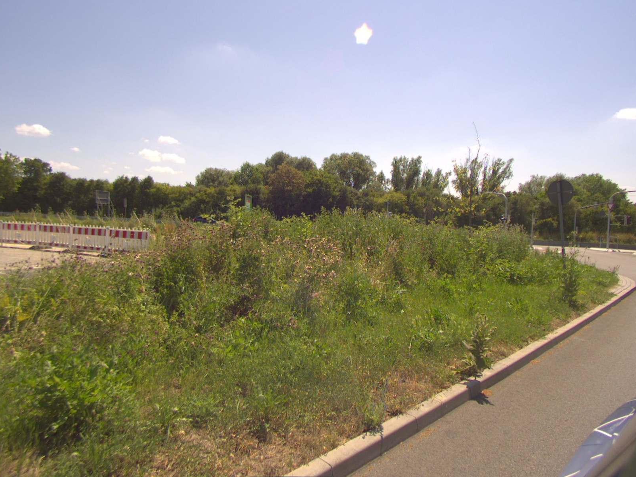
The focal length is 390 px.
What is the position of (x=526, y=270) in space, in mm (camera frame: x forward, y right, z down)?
(10501, 5300, 779)

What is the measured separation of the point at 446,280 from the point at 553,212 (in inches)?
2706

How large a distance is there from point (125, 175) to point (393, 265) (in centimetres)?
6959

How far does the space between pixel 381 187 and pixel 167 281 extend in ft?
218

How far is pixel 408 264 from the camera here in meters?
8.48

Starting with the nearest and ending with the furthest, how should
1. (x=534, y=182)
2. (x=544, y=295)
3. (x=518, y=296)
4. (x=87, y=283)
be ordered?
(x=87, y=283) < (x=518, y=296) < (x=544, y=295) < (x=534, y=182)

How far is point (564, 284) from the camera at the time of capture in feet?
29.4

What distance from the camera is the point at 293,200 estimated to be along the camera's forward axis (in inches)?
2413

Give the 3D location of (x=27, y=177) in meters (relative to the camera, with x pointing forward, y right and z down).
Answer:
(67.99, -52.70, -10.63)

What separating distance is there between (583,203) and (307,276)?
3019 inches

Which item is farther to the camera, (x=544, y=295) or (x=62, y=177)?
(x=62, y=177)

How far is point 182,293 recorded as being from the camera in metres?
5.65

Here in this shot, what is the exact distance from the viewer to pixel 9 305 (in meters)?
3.89

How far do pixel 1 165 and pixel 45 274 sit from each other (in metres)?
42.7

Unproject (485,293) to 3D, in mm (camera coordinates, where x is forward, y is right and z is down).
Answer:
(8022, 3271, 1040)

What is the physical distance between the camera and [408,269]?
7.99 metres

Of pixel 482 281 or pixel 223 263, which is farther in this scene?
pixel 482 281

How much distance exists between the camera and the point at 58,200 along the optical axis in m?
67.1

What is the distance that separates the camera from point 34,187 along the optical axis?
70134mm

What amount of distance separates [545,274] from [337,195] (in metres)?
52.8

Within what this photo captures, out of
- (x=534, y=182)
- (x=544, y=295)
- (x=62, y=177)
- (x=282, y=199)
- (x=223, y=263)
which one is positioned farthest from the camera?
(x=534, y=182)

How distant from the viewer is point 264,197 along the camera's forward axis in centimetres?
7030

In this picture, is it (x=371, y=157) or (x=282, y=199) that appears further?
(x=371, y=157)
